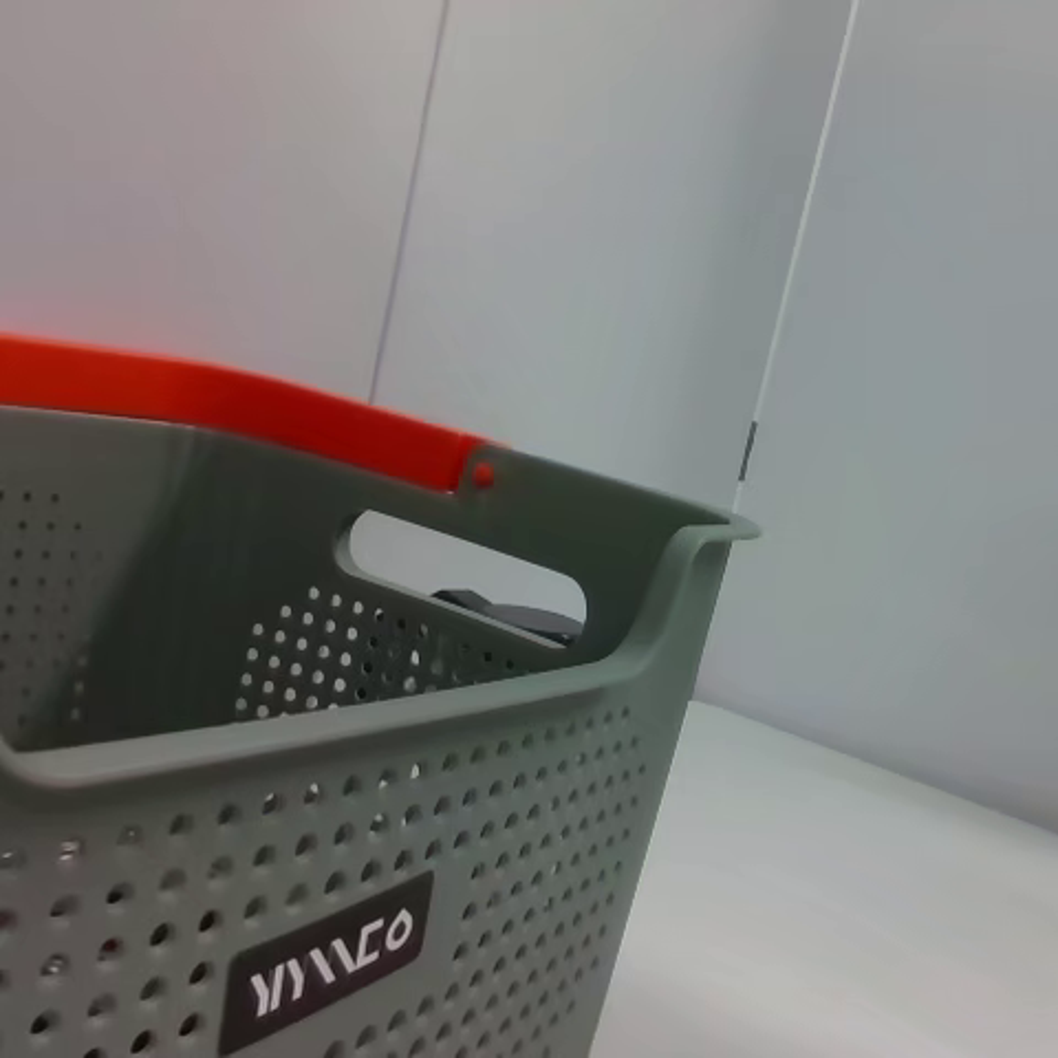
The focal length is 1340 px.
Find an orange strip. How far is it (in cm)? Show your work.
Position in the image: (60, 375)
Opposite edges: (234, 433), (246, 372)
Span in the image = sqrt((246 - 234)**2 + (433 - 372)**2) = 62 px
Real span ~ 2.4 cm
Distance = focal length * real span / span in the image = 1340 * 2.4 / 62 = 51.9 cm
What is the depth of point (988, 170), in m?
0.90
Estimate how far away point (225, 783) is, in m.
0.24
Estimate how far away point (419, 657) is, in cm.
49.8
